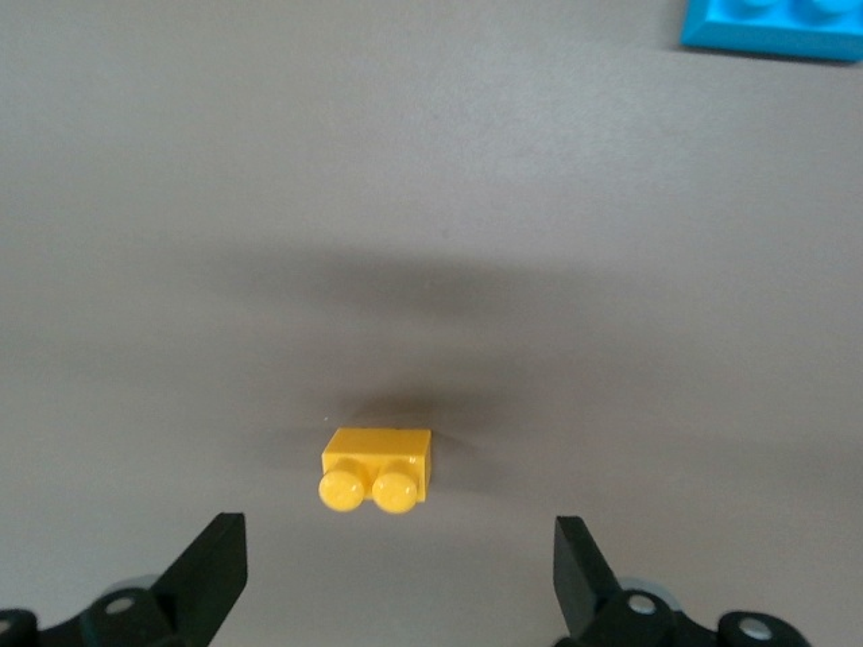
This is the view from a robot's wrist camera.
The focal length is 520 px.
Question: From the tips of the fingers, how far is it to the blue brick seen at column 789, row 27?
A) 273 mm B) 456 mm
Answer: A)

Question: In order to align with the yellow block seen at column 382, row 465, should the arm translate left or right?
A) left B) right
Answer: A)

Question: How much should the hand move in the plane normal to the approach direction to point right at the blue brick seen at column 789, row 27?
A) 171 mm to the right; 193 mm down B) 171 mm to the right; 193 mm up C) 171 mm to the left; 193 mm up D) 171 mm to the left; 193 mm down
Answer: B)

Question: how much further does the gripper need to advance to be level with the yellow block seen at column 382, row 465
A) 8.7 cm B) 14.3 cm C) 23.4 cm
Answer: B)

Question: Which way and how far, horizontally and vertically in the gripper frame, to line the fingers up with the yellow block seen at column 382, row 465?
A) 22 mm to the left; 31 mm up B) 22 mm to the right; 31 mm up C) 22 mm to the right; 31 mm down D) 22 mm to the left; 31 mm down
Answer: D)

